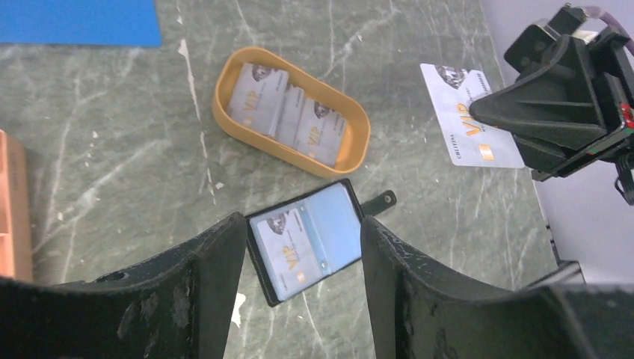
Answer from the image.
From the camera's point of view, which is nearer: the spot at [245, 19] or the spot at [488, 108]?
The spot at [488, 108].
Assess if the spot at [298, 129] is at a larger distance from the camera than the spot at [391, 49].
No.
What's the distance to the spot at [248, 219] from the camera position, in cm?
Roughly 35.7 cm.
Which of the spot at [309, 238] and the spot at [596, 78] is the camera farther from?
The spot at [309, 238].
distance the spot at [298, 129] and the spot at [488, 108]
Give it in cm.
Roughly 23.5 cm.
